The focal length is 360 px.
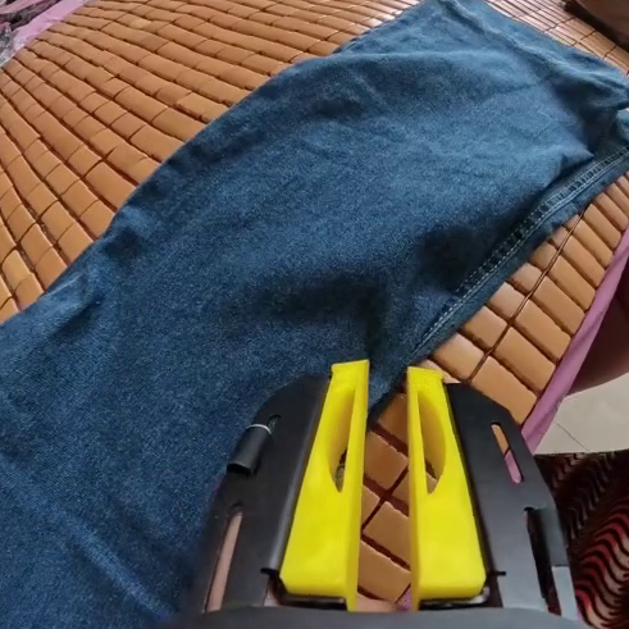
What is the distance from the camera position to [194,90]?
12.19 inches

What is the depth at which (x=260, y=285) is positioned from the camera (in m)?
0.211

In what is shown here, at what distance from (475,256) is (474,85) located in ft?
0.602

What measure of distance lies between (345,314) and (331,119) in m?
0.158

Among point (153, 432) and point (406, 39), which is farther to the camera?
point (406, 39)

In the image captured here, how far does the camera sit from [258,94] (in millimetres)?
262

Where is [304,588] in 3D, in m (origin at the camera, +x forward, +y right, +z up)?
(0.056, -0.004, -0.051)

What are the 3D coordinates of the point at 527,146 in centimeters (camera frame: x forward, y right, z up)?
(24.3, 16.2, 14.3)

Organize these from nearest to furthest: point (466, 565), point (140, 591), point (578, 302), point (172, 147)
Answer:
point (466, 565), point (140, 591), point (578, 302), point (172, 147)

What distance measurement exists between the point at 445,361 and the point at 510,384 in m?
0.043

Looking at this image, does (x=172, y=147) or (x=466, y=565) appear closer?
(x=466, y=565)

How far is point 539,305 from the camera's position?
0.672 feet

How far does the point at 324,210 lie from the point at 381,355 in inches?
3.95

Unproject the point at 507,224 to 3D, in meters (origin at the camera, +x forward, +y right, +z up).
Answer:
(0.217, 0.127, 0.064)

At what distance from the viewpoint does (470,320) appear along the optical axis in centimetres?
20.2

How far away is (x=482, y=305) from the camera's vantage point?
7.98 inches

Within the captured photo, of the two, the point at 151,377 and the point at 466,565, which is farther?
the point at 151,377

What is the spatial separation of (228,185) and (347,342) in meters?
0.137

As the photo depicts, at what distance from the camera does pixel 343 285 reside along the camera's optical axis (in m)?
0.205

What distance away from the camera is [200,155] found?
0.247m

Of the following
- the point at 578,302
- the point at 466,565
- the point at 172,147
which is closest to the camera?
the point at 466,565

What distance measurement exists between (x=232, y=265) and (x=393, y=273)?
0.096 metres

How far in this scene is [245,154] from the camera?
24.7cm
